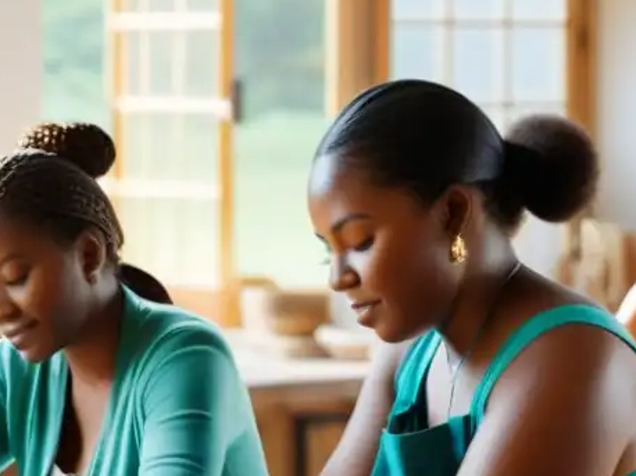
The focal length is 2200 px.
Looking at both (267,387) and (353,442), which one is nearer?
(353,442)

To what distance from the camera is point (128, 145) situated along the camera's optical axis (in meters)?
6.63

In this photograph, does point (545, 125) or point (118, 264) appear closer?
point (545, 125)

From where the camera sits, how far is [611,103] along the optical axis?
710cm

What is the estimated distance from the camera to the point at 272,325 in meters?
6.08

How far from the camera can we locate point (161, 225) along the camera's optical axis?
21.5ft

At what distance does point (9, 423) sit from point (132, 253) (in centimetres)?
371

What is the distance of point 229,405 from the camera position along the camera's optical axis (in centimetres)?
270

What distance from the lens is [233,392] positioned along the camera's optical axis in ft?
8.95

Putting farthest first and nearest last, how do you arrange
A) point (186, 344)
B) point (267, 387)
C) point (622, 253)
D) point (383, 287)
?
point (622, 253), point (267, 387), point (186, 344), point (383, 287)

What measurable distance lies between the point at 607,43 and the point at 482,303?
5.05 meters

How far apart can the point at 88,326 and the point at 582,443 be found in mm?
895

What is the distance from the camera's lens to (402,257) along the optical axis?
6.83ft

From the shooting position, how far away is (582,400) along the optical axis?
202 centimetres

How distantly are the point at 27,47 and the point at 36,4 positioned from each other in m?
0.13

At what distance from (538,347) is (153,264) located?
14.9 feet

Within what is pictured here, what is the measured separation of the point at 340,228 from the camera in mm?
2084

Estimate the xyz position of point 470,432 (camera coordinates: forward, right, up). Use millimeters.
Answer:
(2140, 148, -189)

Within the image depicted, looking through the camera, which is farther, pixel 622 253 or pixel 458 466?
pixel 622 253

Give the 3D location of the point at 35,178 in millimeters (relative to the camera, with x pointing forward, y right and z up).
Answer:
(2627, -337, 71)

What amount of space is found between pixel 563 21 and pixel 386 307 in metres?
5.13

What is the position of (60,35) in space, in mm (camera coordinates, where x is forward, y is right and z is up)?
(15371, -1795, 1413)

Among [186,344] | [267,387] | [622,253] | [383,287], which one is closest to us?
[383,287]
